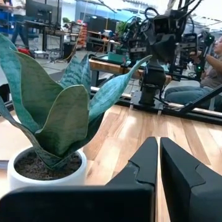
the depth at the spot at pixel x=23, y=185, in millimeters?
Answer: About 255 millimeters.
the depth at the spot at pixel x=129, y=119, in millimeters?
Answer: About 655 millimeters.
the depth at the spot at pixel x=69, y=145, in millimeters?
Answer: About 256 millimeters.
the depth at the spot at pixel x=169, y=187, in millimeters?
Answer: About 78 millimeters.
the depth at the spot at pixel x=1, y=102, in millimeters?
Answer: About 218 millimeters.
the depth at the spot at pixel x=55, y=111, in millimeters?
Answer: About 181 millimeters.
